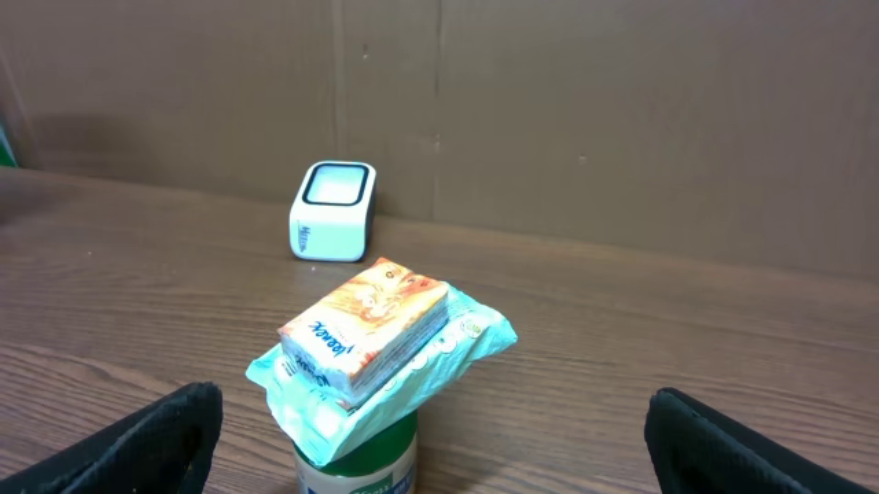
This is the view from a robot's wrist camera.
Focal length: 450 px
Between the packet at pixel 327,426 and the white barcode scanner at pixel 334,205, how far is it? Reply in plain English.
Just about 14.3 inches.
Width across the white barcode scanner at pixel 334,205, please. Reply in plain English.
That'd be about 3.7 inches.
